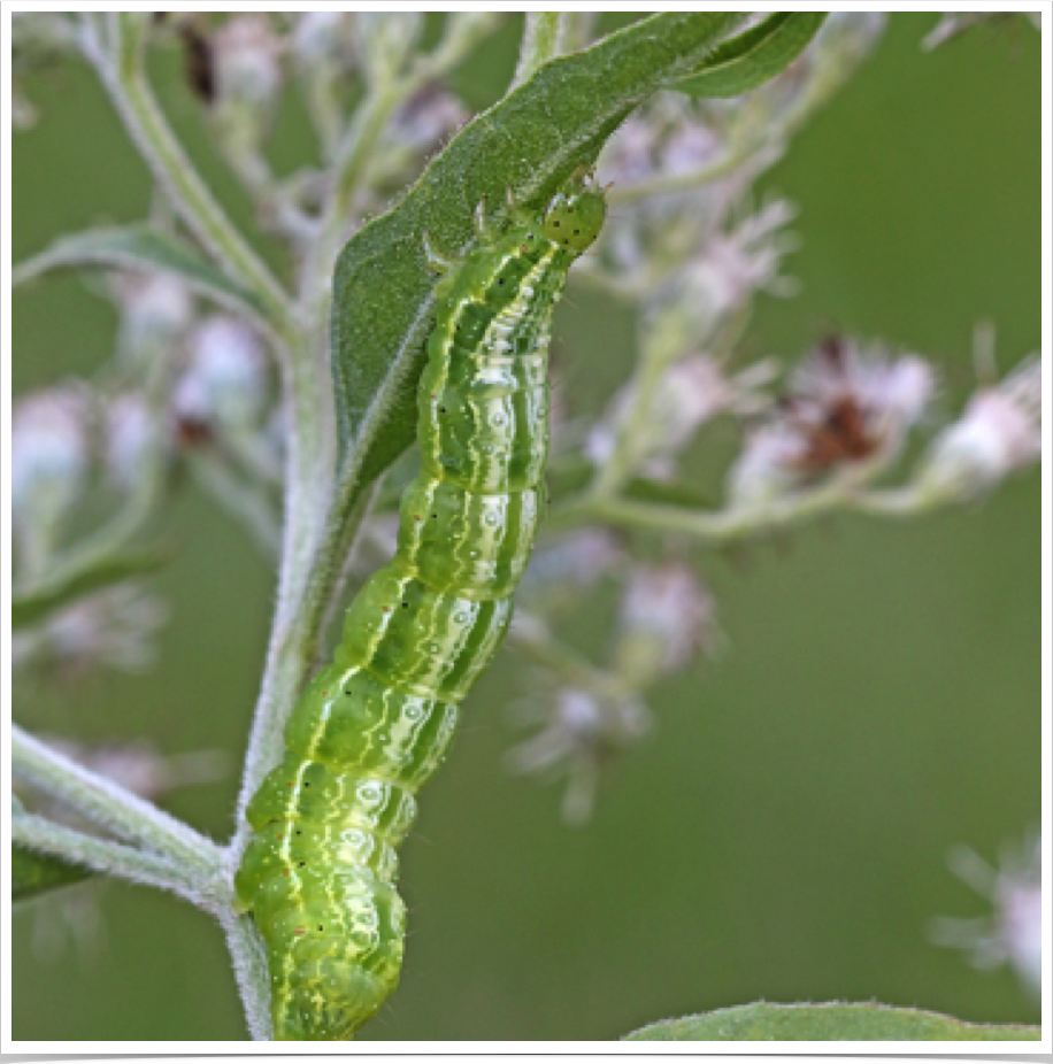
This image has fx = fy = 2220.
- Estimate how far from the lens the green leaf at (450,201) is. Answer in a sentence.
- It's 63 mm away.
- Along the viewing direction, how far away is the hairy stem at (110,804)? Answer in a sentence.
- It's 70 mm away.
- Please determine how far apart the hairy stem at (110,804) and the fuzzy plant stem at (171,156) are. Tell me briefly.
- Around 24 mm, point to point.
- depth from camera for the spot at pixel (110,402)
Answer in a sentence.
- I'd say 106 mm.
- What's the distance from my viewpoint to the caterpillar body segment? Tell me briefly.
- Maybe 69 mm.
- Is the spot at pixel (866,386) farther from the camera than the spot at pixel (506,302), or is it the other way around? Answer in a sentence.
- The spot at pixel (866,386) is more distant.
